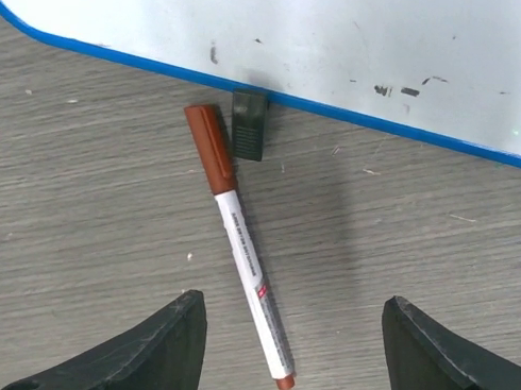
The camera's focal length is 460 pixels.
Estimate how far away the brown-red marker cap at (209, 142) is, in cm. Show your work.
Real size ≈ 3.9 cm
Endpoints: (198, 105), (225, 192)
Size in pixels = sqrt((225 - 198)^2 + (192 - 105)^2) = 91 px
Distance from the camera = focal length * real size / size in pixels = 460 * 3.9 / 91 = 19.7 cm
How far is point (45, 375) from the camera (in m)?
0.085
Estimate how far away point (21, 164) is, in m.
0.222
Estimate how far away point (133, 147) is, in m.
0.217
